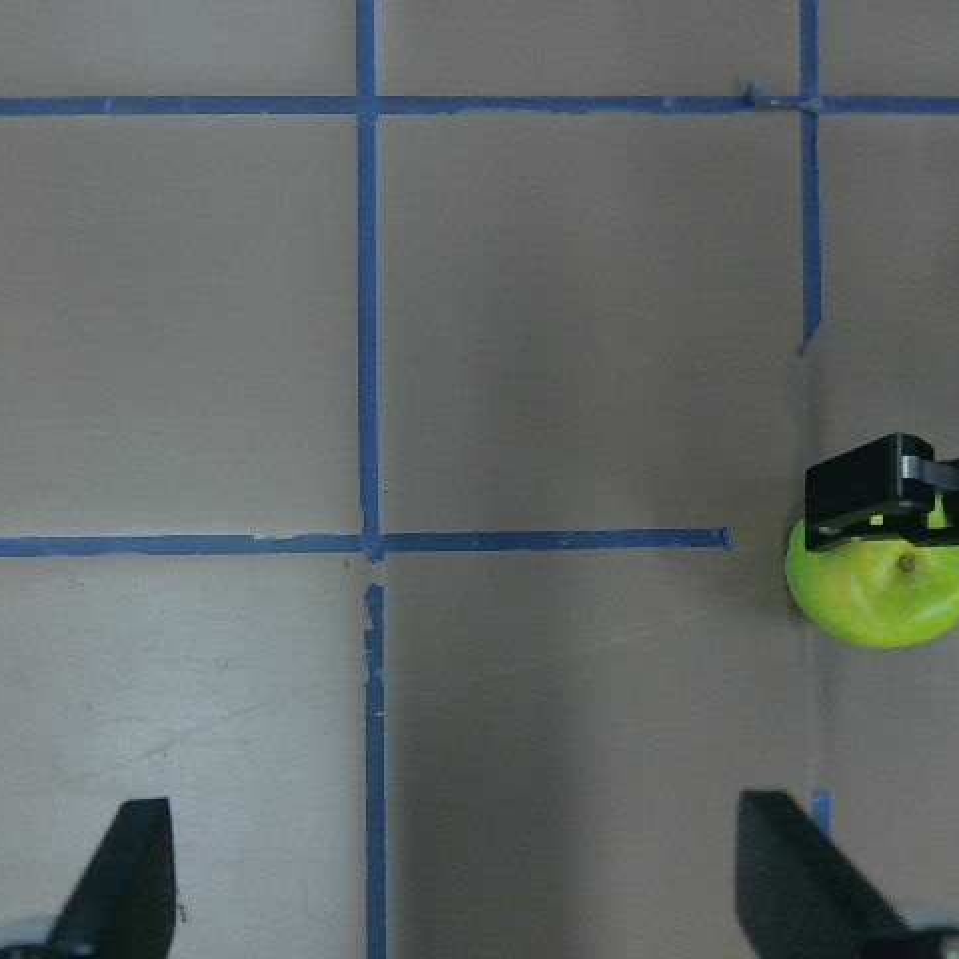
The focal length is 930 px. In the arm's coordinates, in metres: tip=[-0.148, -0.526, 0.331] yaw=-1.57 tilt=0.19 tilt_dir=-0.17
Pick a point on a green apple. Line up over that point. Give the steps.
Green apple: at (888, 594)
Going straight down, the gripper lands at: (386, 636)
Offset right in the picture: about 0.234 m
Offset up in the picture: about 0.020 m
Picture right, in the arm's axes = (cos(yaw), sin(yaw)) = (cos(-1.57), sin(-1.57)) = (0.001, -1.000)
Picture up, in the arm's axes = (-sin(yaw), cos(yaw)) = (1.000, 0.001)
Move = offset right * picture right + offset up * picture up = 0.234 * (0.001, -1.000) + 0.020 * (1.000, 0.001) = (0.020, -0.234) m
New position = tip + move = (-0.148, -0.526) + (0.020, -0.234) = (-0.128, -0.760) m
Length of the move = sqrt(0.020^2 + (-0.234)^2) = 0.235 m
Lined up already (within 0.02 m)? 0.235 >= 0.02, so no
